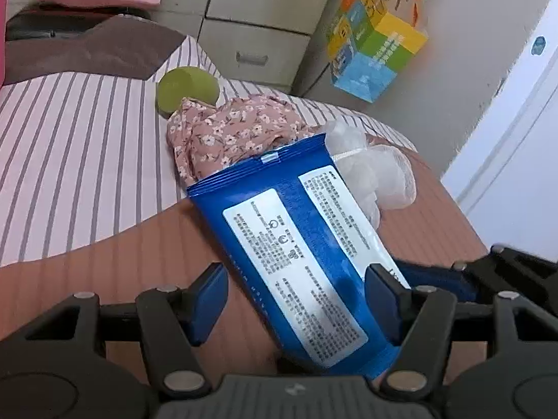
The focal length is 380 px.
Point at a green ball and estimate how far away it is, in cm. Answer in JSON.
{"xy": [185, 87], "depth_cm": 26.0}
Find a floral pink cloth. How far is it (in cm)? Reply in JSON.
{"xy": [233, 132], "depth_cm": 20.2}
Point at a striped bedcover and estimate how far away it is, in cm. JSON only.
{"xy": [50, 174], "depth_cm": 18.9}
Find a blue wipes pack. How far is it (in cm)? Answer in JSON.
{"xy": [289, 244], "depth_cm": 17.3}
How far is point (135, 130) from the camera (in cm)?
24.9
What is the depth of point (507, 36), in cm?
52.2
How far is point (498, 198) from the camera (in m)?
0.746
